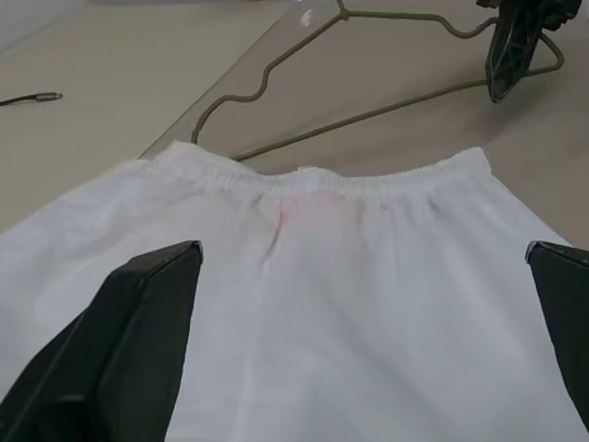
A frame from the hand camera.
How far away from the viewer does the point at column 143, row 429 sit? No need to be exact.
3 inches
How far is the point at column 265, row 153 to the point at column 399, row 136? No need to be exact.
4 inches
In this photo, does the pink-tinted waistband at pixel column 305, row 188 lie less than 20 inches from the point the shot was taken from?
Yes
